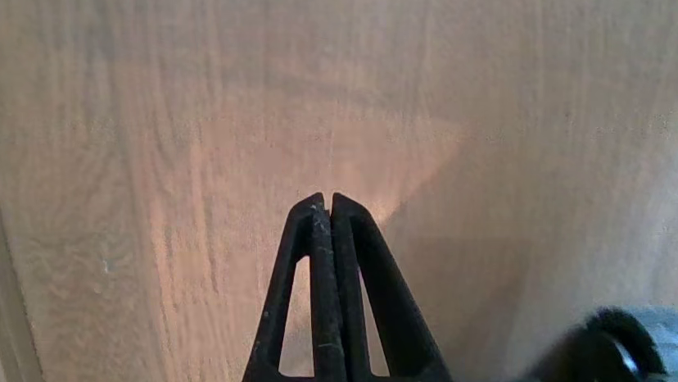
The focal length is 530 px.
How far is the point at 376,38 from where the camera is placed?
1.451 feet

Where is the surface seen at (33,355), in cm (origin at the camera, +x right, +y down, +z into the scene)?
(-31.3, 16.7, 50.4)

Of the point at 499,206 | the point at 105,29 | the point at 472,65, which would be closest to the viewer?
the point at 105,29

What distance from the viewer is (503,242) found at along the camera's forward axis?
1.734 feet

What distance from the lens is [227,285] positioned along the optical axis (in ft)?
1.679

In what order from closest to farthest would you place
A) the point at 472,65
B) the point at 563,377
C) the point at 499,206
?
1. the point at 472,65
2. the point at 499,206
3. the point at 563,377

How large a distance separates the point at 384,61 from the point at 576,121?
6.97 inches

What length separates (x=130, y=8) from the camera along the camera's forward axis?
408 mm

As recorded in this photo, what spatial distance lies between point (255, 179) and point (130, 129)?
114 mm

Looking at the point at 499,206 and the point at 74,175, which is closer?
the point at 74,175

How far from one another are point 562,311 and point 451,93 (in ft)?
0.868

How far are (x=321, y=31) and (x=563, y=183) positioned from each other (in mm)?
259

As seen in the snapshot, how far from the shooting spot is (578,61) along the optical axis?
1.540 ft

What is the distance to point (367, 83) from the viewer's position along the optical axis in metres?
0.454

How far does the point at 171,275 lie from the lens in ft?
1.640

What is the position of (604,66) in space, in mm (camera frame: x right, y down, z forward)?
(215, -100, 474)

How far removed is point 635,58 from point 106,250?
48.5 centimetres

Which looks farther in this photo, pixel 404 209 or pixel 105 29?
pixel 404 209

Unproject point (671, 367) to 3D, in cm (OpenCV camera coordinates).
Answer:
(27.2, 14.6, 45.9)

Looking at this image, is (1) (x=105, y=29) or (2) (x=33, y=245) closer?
(1) (x=105, y=29)

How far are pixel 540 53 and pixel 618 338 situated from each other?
0.873ft

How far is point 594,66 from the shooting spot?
473 mm

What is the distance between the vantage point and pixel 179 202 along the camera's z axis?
0.473m
